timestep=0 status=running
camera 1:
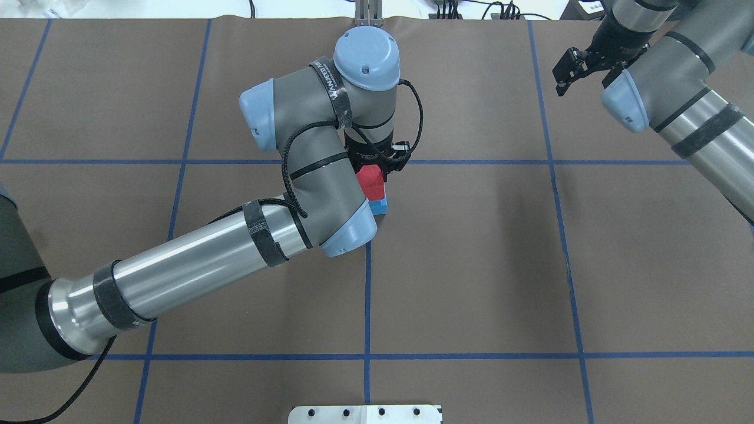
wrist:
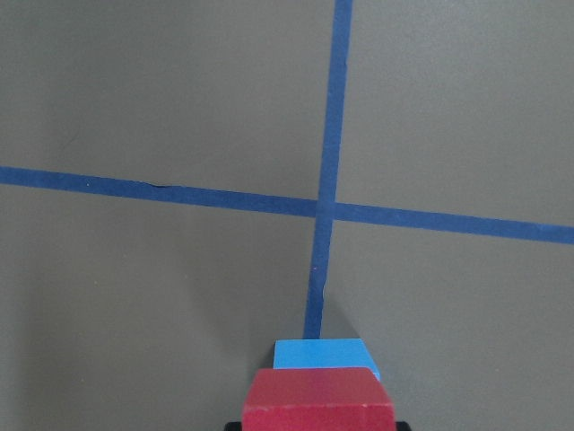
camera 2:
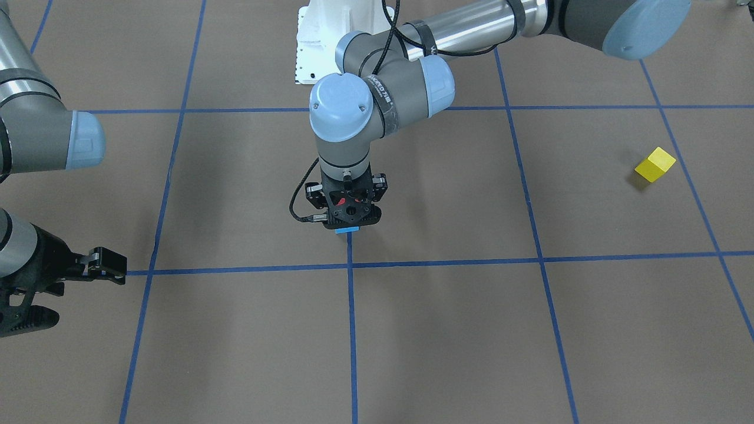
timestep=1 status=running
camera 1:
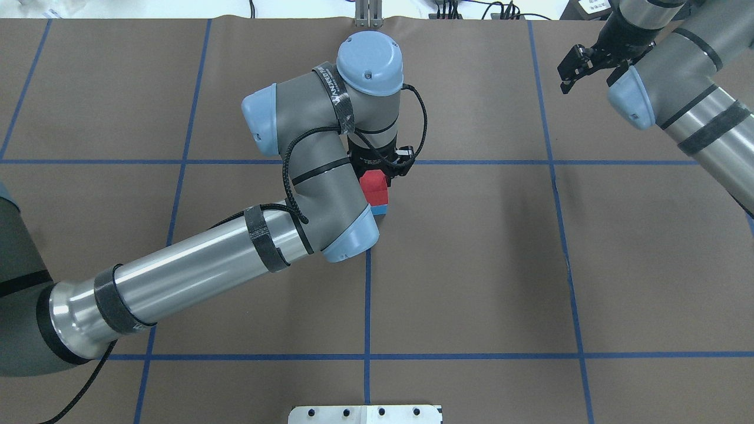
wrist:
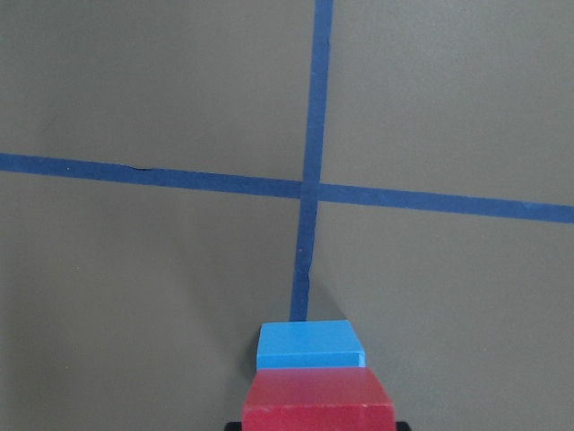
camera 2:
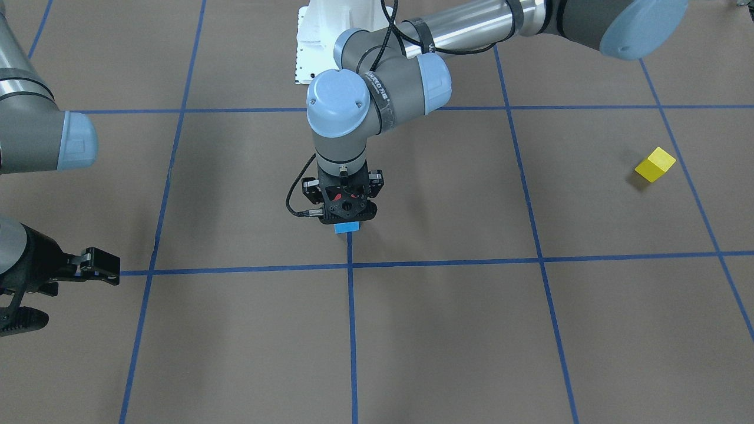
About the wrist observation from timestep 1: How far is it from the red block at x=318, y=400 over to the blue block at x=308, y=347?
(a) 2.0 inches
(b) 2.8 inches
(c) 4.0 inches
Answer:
a
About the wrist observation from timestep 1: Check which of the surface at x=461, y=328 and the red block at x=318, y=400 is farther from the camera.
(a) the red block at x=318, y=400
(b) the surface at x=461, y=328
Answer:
b
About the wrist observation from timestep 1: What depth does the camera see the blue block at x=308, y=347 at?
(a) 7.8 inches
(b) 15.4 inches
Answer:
a
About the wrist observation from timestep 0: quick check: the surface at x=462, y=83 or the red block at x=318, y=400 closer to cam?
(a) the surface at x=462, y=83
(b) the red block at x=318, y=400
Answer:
b
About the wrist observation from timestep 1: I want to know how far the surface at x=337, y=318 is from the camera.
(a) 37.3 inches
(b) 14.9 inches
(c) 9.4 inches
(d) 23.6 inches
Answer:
c
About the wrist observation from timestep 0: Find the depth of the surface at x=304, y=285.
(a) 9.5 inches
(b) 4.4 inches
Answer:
a
